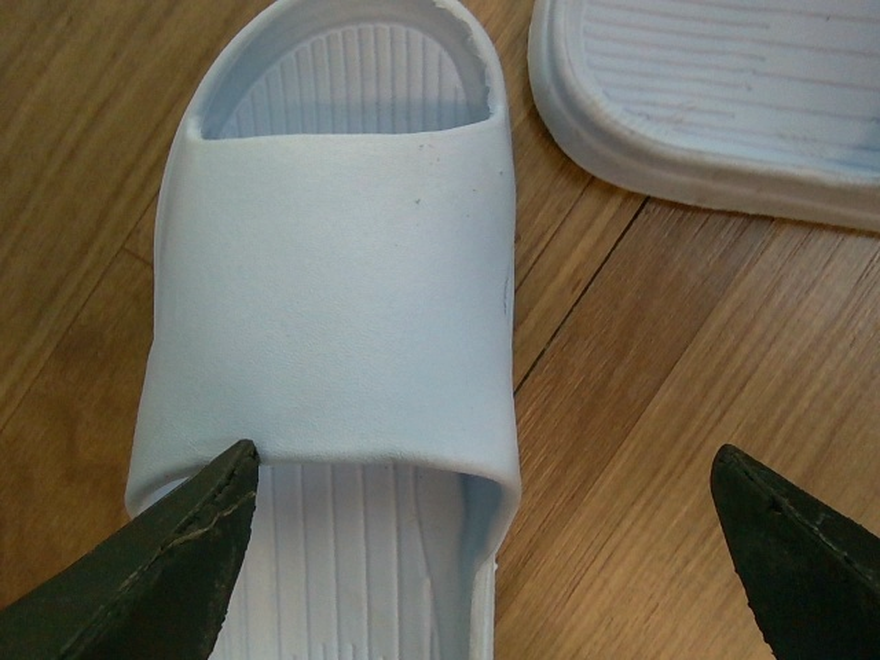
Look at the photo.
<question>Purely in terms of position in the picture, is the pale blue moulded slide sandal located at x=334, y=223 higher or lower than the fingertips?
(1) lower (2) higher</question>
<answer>(2)</answer>
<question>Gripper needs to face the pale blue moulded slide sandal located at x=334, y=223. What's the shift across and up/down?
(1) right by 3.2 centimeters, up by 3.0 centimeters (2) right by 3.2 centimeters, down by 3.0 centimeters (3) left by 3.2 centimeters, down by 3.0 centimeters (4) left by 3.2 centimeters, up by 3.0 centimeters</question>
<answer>(4)</answer>
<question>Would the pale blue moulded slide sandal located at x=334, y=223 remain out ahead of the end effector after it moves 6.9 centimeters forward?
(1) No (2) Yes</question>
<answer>(1)</answer>
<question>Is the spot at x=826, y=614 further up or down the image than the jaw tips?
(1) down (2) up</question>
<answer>(1)</answer>
